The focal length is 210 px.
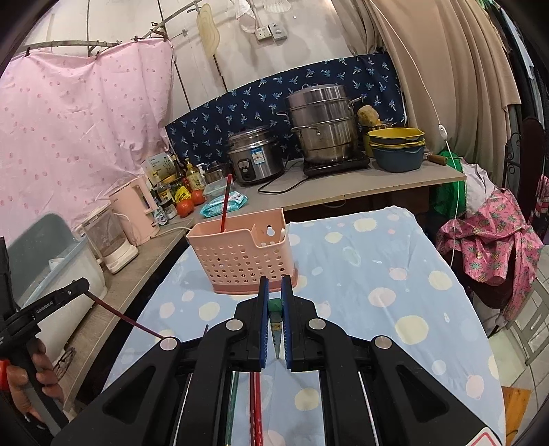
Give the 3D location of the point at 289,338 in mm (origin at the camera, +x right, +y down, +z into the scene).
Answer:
(5, 40, 71)

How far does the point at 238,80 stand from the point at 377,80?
0.82 m

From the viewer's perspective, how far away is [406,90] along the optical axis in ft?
2.46

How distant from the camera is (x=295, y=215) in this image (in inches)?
28.39

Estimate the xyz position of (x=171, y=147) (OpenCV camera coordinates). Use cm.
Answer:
(-71.9, -57.2, 124.9)

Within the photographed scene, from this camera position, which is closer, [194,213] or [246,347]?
[246,347]

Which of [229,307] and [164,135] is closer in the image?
[229,307]

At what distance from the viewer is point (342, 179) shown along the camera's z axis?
76.5cm

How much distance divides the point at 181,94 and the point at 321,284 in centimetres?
146.3

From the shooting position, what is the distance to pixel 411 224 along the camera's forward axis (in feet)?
1.50

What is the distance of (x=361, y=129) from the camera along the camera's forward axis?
882mm

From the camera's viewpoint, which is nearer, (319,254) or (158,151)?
(319,254)

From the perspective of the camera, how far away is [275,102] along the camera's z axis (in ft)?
3.35

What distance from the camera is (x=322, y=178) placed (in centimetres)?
82.8

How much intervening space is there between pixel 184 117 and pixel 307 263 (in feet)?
4.00

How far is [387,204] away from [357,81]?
0.73 m

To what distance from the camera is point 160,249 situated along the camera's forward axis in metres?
0.63
